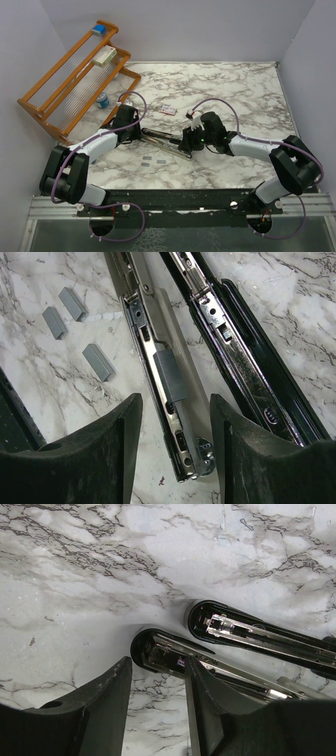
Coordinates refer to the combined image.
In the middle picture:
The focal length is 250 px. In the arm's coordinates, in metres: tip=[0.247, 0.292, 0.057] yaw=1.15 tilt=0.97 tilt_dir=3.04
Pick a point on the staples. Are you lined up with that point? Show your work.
Staples: at (170, 375)
Going straight down, the gripper lands at: (197, 394)
Gap right in the picture ~ -0.013 m
Gap up in the picture ~ 0.014 m
Picture right, in the arm's axes = (cos(yaw), sin(yaw)) = (cos(1.15), sin(1.15)) = (0.408, 0.913)
Picture up, in the arm's axes = (-sin(yaw), cos(yaw)) = (-0.913, 0.408)
Move = gap right * picture right + gap up * picture up = -0.013 * (0.408, 0.913) + 0.014 * (-0.913, 0.408) = (-0.018, -0.006) m
New position = tip + move = (0.247, 0.292) + (-0.018, -0.006) = (0.229, 0.286) m
Distance to move = sqrt((-0.018)**2 + (-0.006)**2) = 0.019 m
Lined up (within 0.02 m)? 0.019 < 0.02, so yes
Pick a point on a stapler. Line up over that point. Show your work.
Stapler: at (253, 359)
Going straight down, the gripper lands at: (197, 394)
Gap right in the picture ~ 0.043 m
Gap up in the picture ~ 0.022 m
Picture right, in the arm's axes = (cos(yaw), sin(yaw)) = (cos(1.15), sin(1.15)) = (0.408, 0.913)
Picture up, in the arm's axes = (-sin(yaw), cos(yaw)) = (-0.913, 0.408)
Move = gap right * picture right + gap up * picture up = 0.043 * (0.408, 0.913) + 0.022 * (-0.913, 0.408) = (-0.003, 0.048) m
New position = tip + move = (0.247, 0.292) + (-0.003, 0.048) = (0.244, 0.340) m
Distance to move = sqrt((-0.003)**2 + 0.048**2) = 0.048 m
Already lined up (within 0.02 m)? 0.048 >= 0.02, so no
